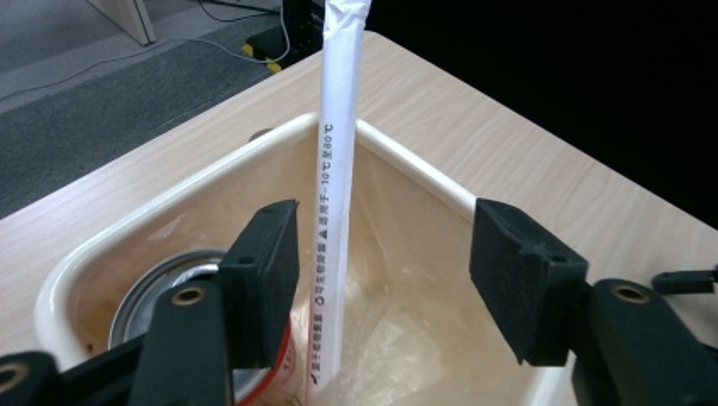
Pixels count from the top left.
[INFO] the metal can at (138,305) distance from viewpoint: 0.120 m
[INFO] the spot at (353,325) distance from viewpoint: 0.269 m
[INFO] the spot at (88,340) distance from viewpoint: 0.121 m
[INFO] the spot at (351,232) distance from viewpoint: 0.255 m
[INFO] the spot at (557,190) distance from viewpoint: 0.384 m
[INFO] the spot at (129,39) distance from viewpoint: 1.455 m
